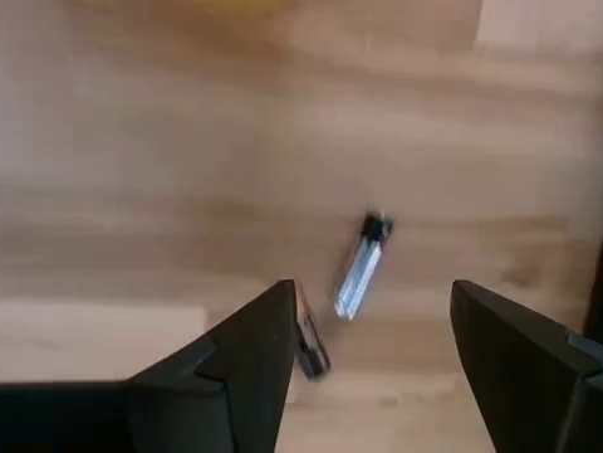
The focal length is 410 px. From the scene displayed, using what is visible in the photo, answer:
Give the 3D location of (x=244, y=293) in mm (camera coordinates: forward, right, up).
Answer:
(195, -26, -31)

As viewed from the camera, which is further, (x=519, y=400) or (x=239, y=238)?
(x=239, y=238)

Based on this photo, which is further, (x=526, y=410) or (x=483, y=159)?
(x=483, y=159)

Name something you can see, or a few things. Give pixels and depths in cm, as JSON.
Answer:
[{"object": "battery", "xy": [359, 269], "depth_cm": 19.6}]

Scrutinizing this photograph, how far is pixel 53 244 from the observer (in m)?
0.183

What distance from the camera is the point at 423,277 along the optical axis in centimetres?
20.0

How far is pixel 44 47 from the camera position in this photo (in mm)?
165

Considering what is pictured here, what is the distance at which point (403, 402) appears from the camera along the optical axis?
0.217m

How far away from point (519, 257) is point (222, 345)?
0.183 meters

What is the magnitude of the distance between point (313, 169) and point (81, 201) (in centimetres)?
9.9

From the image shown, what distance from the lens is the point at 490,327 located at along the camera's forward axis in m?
0.080

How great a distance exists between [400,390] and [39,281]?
0.180m

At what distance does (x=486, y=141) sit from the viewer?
0.185 meters

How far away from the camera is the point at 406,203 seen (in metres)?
0.190

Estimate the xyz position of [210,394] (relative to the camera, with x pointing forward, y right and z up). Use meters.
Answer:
(0.053, -0.011, -0.021)

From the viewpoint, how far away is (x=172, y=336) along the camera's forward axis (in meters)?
0.197

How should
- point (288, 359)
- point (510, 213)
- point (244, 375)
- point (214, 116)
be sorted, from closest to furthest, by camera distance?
1. point (244, 375)
2. point (288, 359)
3. point (214, 116)
4. point (510, 213)

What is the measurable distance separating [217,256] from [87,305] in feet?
0.201
